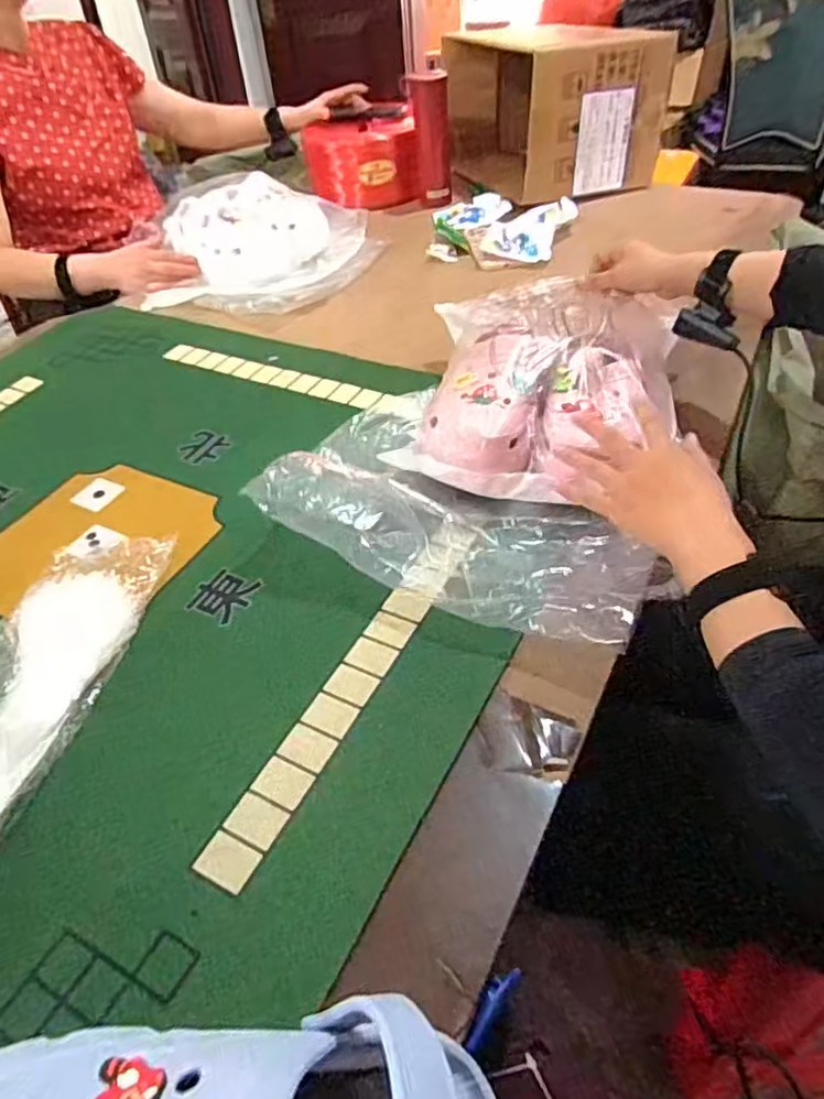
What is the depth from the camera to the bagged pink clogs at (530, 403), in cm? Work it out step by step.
Edges: (416, 431), (676, 431)
Actual span across the line of sight: about 28.5 cm
Apparent span = 676 - 416 = 260 px
Focal length: about 680 px
Distance = focal length * actual span / apparent span = 680 * 28.5 / 260 = 74.5 cm
